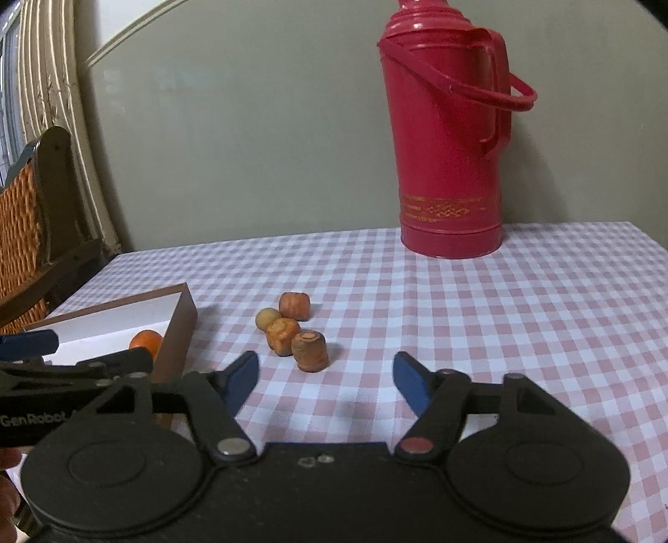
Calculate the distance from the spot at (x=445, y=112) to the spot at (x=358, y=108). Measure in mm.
194 mm
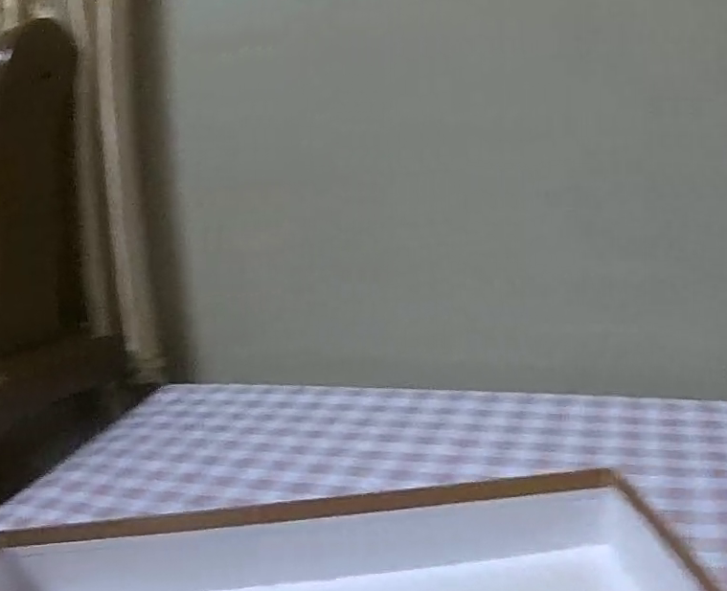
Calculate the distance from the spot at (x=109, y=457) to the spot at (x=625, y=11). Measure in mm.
559 mm
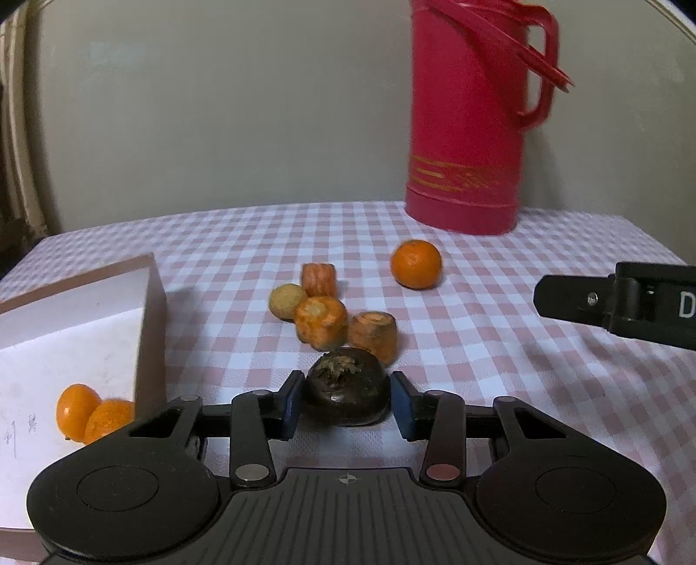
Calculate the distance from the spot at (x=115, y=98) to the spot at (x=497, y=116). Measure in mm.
571 mm
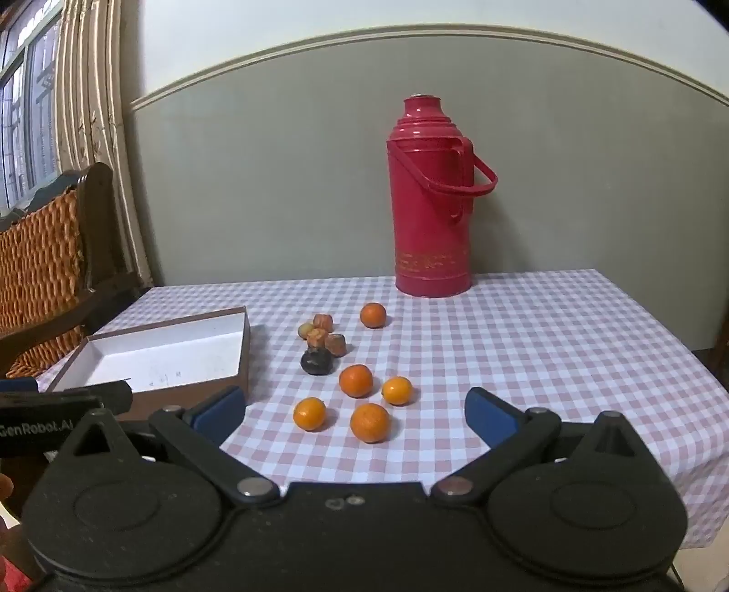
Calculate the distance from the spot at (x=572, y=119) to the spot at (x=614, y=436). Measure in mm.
769 mm
